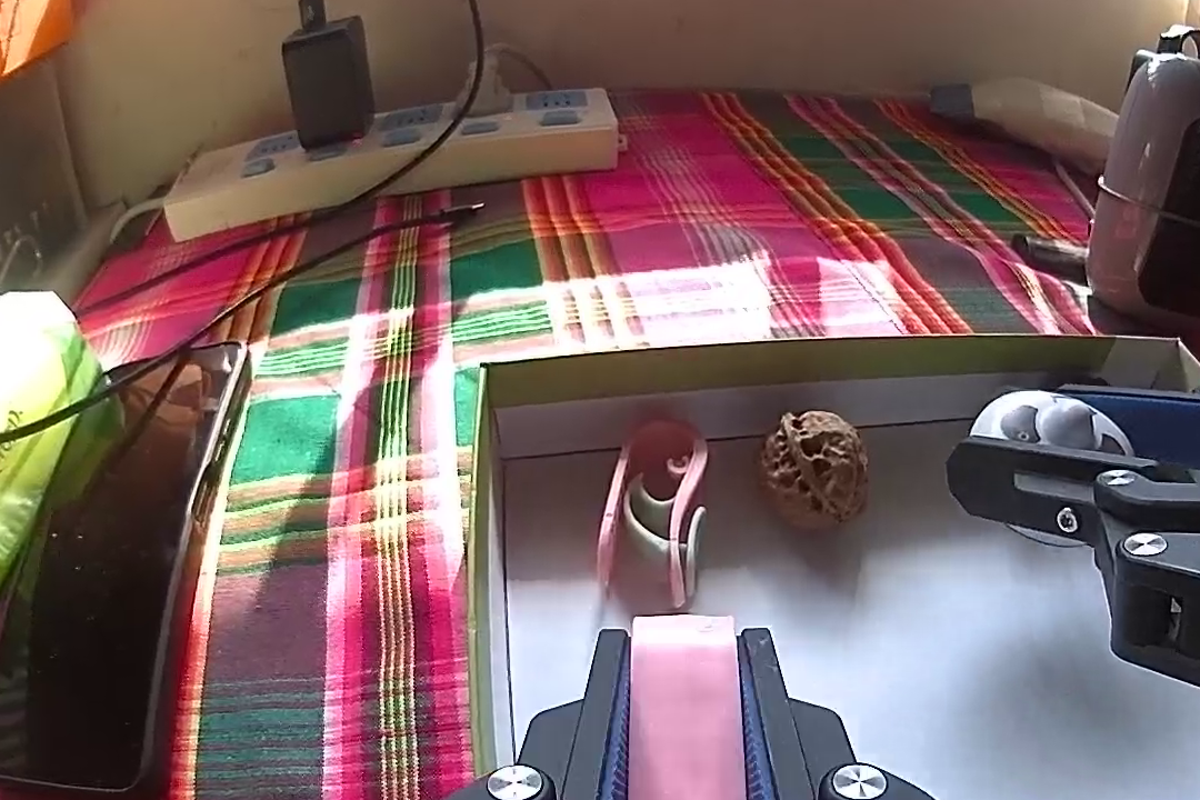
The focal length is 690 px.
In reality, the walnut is 27 mm wide.
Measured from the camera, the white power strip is 307 mm away.
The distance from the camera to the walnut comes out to 163 mm.
